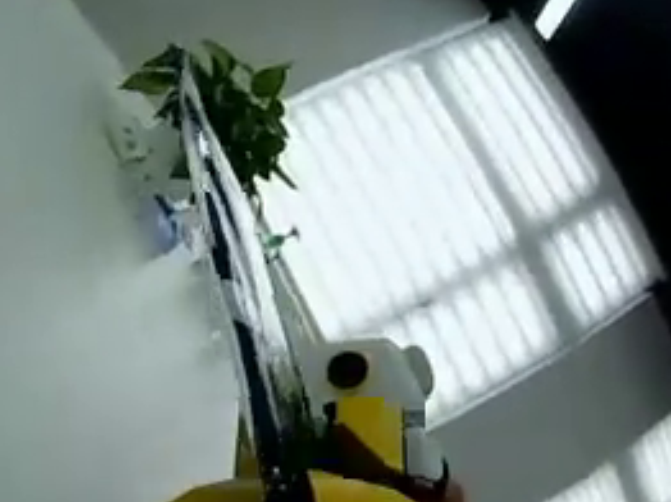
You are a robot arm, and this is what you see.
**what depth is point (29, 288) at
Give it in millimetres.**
414 millimetres

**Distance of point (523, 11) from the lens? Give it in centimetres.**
270.8 centimetres

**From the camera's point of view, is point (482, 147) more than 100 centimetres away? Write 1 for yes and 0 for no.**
1

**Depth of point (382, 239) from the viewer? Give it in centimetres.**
250.0 centimetres

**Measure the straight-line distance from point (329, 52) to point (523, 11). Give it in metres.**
1.164 metres

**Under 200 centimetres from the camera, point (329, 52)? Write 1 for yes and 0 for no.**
0

